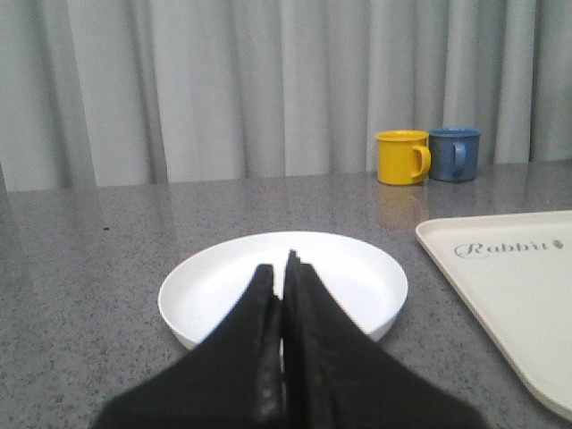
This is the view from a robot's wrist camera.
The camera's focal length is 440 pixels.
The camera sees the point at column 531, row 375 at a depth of 24.1 centimeters.
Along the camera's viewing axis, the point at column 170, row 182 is 73.5 centimeters out.
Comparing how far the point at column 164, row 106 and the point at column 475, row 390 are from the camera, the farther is the point at column 164, row 106.
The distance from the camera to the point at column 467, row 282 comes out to 34.6 centimeters.
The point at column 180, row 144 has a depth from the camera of 71.2 centimeters.
